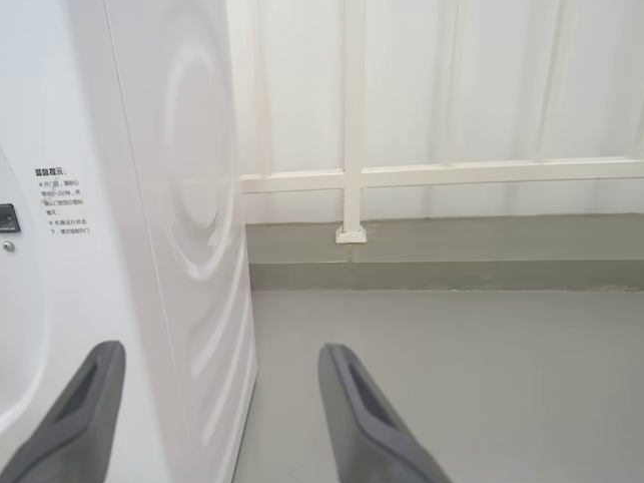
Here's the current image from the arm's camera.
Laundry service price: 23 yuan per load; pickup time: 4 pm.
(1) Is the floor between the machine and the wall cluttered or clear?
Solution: The floor is clear, with nothing lying on it.
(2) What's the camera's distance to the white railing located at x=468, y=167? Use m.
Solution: 1.099 m
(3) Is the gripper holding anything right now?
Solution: No, nothing
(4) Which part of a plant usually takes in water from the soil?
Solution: The roots
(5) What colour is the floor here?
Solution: Grey
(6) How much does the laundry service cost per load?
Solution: It costs 23 yuan per load.
